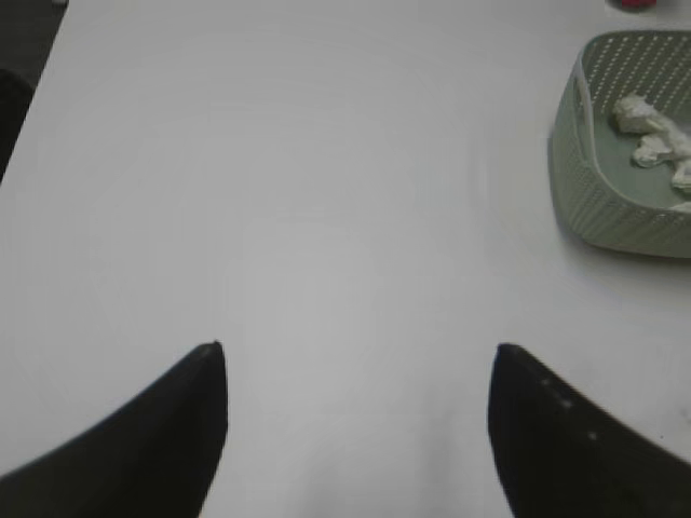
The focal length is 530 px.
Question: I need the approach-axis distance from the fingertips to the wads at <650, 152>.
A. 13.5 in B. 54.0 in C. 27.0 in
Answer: A.

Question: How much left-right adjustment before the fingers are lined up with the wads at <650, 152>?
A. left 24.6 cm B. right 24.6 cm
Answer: B.

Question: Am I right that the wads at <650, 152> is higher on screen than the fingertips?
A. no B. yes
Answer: B.

